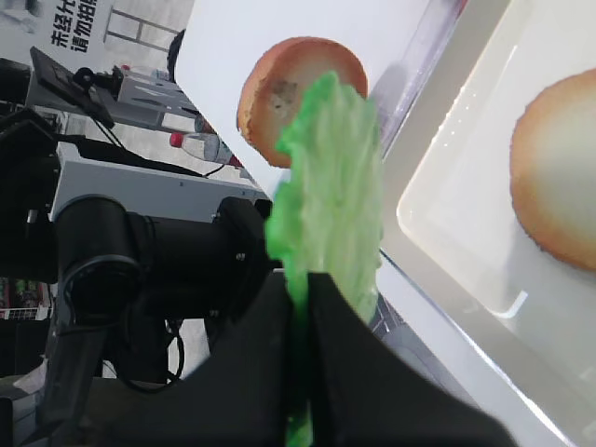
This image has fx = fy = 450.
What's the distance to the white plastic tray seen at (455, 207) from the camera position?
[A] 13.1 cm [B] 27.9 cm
[B]
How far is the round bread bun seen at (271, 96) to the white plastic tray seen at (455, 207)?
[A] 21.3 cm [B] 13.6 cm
[B]
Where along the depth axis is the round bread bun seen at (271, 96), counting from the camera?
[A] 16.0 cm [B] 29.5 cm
[B]
